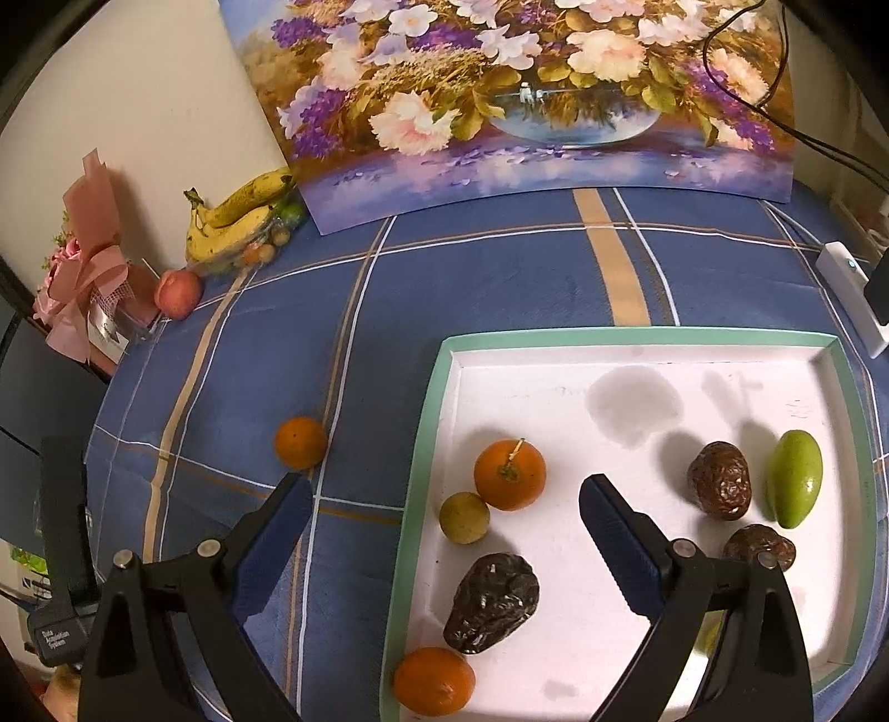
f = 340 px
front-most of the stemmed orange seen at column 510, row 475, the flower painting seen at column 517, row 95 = stemmed orange
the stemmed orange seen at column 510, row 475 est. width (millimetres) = 35
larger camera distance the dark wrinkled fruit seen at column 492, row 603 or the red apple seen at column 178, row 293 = red apple
